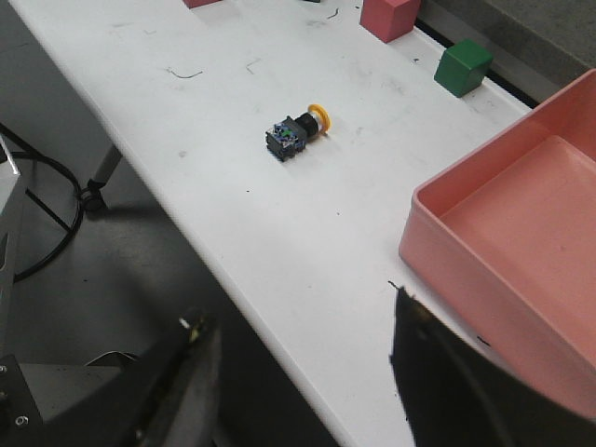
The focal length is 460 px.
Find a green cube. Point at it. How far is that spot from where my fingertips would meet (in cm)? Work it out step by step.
Where the fingertips would meet: pixel (307, 338), depth ~ 11.7 cm
Green cube: pixel (464, 64), depth ~ 59.2 cm
Forward = object depth - fingertip depth = 59.2 - 11.7 = 47.5 cm
Right of the fingertips ~ 21.4 cm
Down from the fingertips ~ -22.2 cm
Distance = sqrt(forward**2 + right**2 + down**2) = sqrt(47.5**2 + 21.4**2 + (-22.2)**2) = 56.6 cm
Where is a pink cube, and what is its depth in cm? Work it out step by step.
Position in the image: (389, 19)
Edge pixels: (360, 21), (414, 21)
Span in the image = 414 - 360 = 54 px
Actual span ~ 7.9 cm
Depth = focal length * actual span / span in the image = 460 * 7.9 / 54 = 67.3 cm
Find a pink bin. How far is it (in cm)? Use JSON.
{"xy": [499, 235], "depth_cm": 50.3}
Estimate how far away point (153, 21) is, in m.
0.676
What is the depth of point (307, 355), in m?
0.421
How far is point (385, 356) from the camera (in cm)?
42.6
